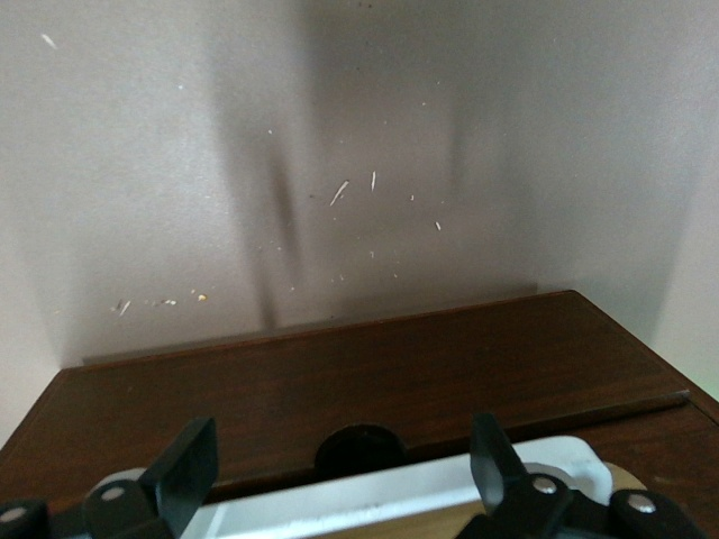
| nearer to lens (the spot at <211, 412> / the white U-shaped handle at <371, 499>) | the white U-shaped handle at <371, 499> |
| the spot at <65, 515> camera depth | 10.6 cm |
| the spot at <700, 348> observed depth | 34.8 cm |
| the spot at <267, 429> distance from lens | 20.4 cm |
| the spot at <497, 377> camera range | 22.3 cm |
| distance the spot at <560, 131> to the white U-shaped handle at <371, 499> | 22.2 cm |
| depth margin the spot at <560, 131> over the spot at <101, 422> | 3.3 cm |
